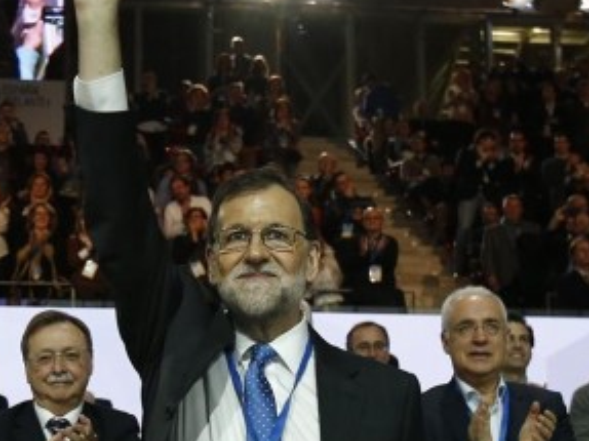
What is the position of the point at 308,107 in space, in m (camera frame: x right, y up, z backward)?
(0.20, 1.55, -21.47)

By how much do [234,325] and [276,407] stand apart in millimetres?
205

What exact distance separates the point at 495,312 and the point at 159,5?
16.8 metres

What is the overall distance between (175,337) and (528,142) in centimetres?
1337

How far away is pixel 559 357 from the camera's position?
361 inches

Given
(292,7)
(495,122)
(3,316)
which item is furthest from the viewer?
(292,7)

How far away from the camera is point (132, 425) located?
4.70 m

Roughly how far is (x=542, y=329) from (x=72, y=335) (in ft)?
16.4

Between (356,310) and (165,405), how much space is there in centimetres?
620

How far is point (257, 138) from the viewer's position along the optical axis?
15.2 m

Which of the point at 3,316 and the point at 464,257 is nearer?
the point at 3,316

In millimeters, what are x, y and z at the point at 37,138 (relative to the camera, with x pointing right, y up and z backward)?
(-2276, 729, -13927)

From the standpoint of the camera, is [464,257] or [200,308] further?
[464,257]

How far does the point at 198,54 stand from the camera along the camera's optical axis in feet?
70.0

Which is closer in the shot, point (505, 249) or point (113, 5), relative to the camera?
point (113, 5)

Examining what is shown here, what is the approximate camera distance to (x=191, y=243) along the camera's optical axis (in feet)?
34.7

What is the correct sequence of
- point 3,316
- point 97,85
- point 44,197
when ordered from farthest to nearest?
1. point 44,197
2. point 3,316
3. point 97,85

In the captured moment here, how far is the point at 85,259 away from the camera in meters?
10.1

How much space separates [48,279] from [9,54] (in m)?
7.53

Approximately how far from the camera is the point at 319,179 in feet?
43.0

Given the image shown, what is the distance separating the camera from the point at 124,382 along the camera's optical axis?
8628mm

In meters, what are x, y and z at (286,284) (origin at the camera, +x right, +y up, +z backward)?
(-0.02, -0.12, -3.02)

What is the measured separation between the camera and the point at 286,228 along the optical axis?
3.05 meters
